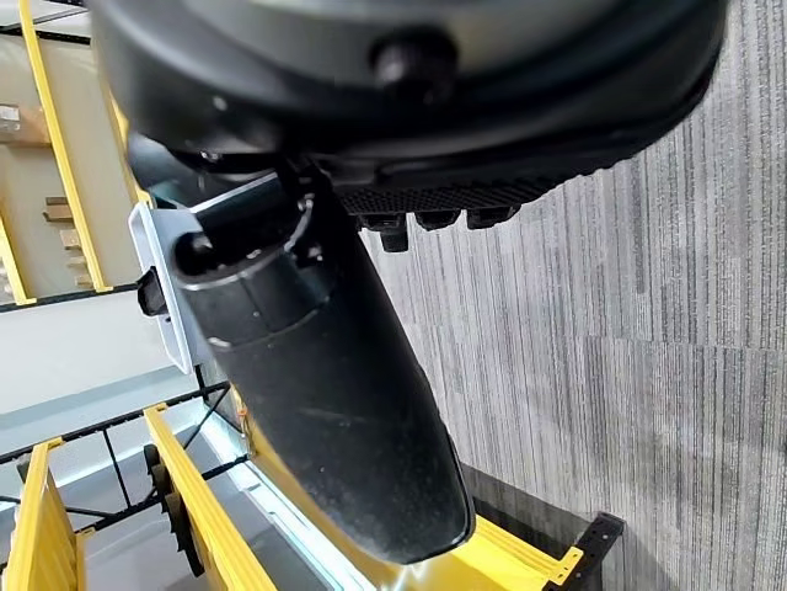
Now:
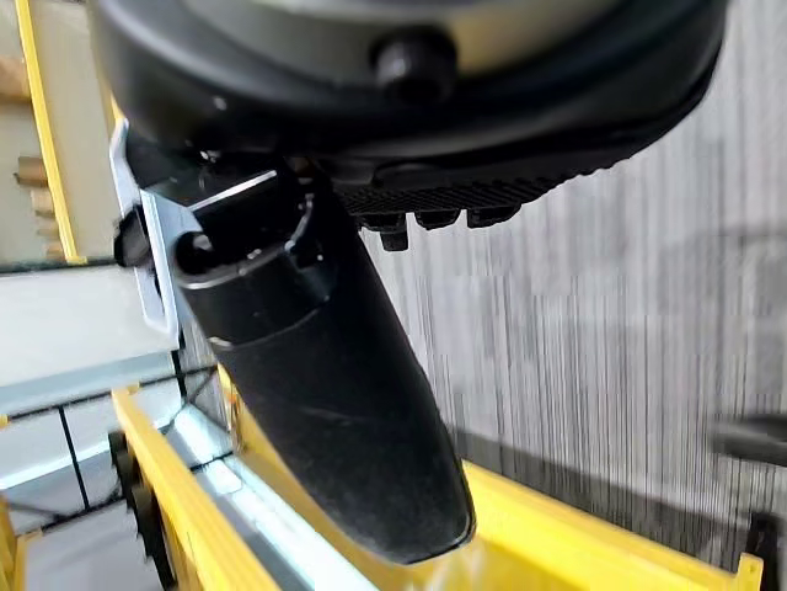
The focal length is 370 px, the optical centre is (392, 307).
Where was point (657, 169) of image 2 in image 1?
[548, 251]
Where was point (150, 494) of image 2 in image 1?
[179, 498]
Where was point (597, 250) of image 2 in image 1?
[513, 308]
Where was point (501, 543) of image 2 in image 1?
hidden
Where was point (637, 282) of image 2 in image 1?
[542, 336]
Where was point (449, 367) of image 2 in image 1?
hidden
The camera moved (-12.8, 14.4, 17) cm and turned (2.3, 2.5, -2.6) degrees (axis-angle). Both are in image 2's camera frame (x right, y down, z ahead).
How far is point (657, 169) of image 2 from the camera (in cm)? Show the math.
In image 1: (548, 251)
Lens distortion: small
Without the rotation = (548, 251) rotated by (-2.3, -2.5, 2.6) degrees = (531, 274)
Parallax in x = 531 − 657 = -126 px
Pixels from centre = 531 − 392 = 139 px
Depth = (focal length × move right − pixels from centre × move ahead) ÷ parallax = (370 × (-12.8) − 139 × 17) ÷ (-126) = (-4736 − 2363) ÷ (-126) = -7099 ÷ (-126) = 56.3 cm
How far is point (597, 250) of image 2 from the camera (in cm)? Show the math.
In image 1: (513, 308)
Lens distortion: small
Without the rotation = (513, 308) rotated by (-2.3, -2.5, 2.6) degrees = (495, 328)
Parallax in x = 495 − 597 = -102 px
Pixels from centre = 495 − 392 = 103 px
Depth = (focal length × move right − pixels from centre × move ahead) ÷ parallax = (370 × (-12.8) − 103 × 17) ÷ (-102) = (-4736 − 1751) ÷ (-102) = -6487 ÷ (-102) = 63.6 cm
